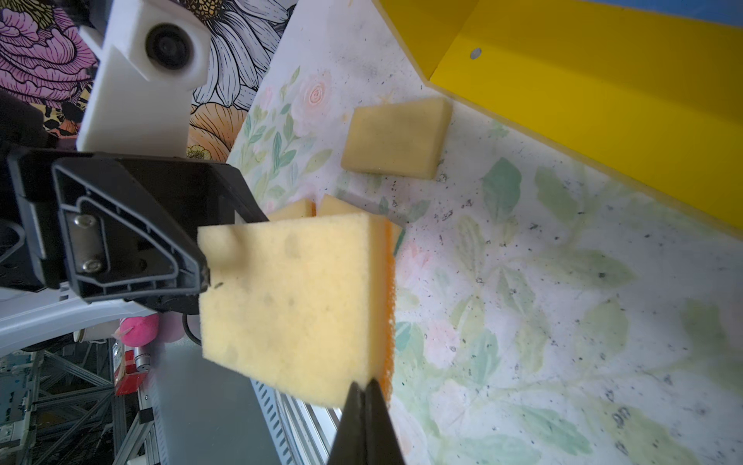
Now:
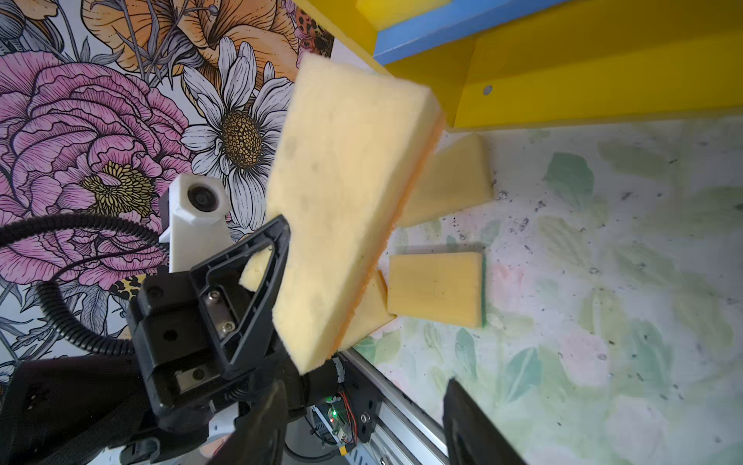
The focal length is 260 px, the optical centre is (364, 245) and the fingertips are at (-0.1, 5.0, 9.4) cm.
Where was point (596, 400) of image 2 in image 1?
[434, 376]
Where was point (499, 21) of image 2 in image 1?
out of view
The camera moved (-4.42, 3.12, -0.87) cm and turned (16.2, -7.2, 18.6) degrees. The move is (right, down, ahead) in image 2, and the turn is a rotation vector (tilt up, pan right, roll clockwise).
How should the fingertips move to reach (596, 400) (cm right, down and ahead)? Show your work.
Same point in image 1: (434, 376)
Lens distortion: small
Without the rotation = (434, 376) rotated by (-16.2, 7.2, -18.6) degrees = (553, 451)
Shift in y = 451 - 400 = 51 px
Pixels from centre = 451 - 245 = 206 px
Depth = (focal length * move down - pixels from centre * move ahead) / shift = (260 * 3.12 - 206 * (-0.87)) / 51 = (811.2 - (-179.22)) / 51 = 990.42 / 51 = 19.4 cm
Right of the camera: about 17.4 cm
Down from the camera: about 10.7 cm
Offset = (right, down, depth) - fingertips = (17.4, 10.7, 19.4) - (-0.1, 5.0, 9.4) = (17.5, 5.7, 10.0) cm
Is that point where the fingertips would close? no
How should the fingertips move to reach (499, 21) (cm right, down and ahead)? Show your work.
Same point in image 1: out of view, so can't triangulate
Depth by eye: about 14.5 cm
Right of the camera: about 7.5 cm
Down from the camera: about -11.7 cm
Offset = (right, down, depth) - fingertips = (7.5, -11.7, 14.5) - (-0.1, 5.0, 9.4) = (7.6, -16.7, 5.1) cm
Is that point where the fingertips would close? no
